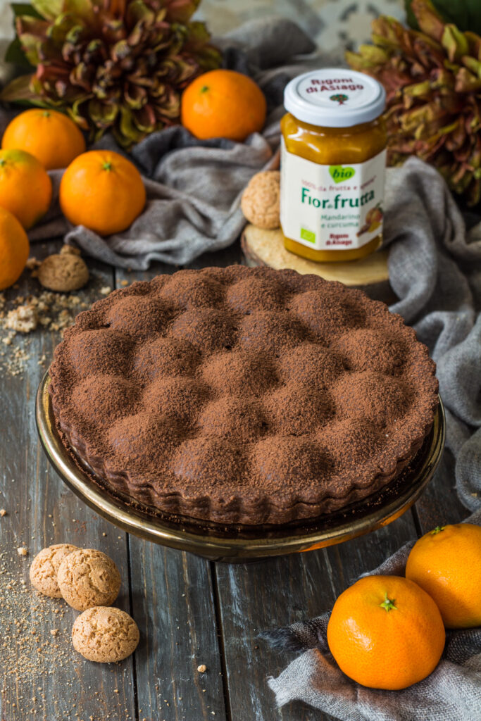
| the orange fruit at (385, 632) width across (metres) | 0.06 |
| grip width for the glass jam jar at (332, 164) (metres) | 0.07 |
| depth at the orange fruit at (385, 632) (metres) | 0.64 |
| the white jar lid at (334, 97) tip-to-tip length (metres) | 0.07 |
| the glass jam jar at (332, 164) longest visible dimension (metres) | 0.14 |
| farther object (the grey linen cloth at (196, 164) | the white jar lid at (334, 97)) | grey linen cloth |
